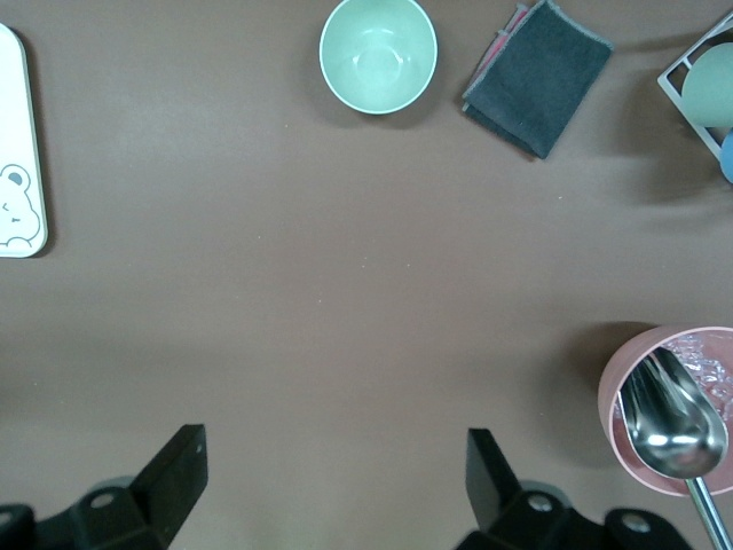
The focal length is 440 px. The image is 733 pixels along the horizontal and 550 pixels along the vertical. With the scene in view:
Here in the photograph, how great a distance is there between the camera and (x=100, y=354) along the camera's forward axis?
578 mm

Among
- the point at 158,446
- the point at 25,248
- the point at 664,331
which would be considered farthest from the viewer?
the point at 158,446

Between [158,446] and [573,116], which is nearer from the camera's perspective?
[573,116]

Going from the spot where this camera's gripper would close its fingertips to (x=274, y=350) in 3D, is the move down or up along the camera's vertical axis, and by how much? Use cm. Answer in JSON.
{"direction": "down", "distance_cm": 3.5}

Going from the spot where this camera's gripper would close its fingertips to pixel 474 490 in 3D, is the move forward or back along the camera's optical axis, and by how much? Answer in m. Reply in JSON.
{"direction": "back", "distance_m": 0.028}

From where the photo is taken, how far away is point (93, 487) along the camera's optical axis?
0.62m

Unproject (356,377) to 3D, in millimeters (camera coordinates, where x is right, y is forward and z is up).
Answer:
(-16, 575, -130)

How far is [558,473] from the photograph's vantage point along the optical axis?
593mm

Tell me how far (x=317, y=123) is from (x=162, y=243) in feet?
0.80

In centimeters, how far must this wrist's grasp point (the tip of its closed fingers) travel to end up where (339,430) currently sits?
45.1

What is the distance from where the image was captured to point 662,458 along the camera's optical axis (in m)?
0.50

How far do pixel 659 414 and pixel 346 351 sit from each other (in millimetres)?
373

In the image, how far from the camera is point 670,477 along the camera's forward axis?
0.48 meters

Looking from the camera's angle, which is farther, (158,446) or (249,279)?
(158,446)

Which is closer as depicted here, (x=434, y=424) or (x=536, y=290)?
(x=536, y=290)

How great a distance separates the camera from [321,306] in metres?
0.56

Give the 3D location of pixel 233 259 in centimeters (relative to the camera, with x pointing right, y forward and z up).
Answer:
(-16.9, 54.9, 2.1)

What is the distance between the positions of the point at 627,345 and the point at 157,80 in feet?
2.06

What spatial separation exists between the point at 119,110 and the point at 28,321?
299 millimetres

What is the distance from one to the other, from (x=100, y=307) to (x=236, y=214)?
21.9 centimetres

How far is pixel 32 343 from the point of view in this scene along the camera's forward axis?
577 mm

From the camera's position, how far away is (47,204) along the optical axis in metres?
0.54

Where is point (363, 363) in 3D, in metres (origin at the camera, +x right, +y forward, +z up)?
(-0.007, 0.571, -0.112)

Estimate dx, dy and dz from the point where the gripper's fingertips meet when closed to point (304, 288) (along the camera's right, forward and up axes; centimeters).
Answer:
(-7.1, 39.0, 4.6)

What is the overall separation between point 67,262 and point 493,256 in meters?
0.53

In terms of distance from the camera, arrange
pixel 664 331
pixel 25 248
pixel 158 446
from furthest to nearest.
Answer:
pixel 158 446 > pixel 25 248 > pixel 664 331

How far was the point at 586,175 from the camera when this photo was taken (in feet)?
1.71
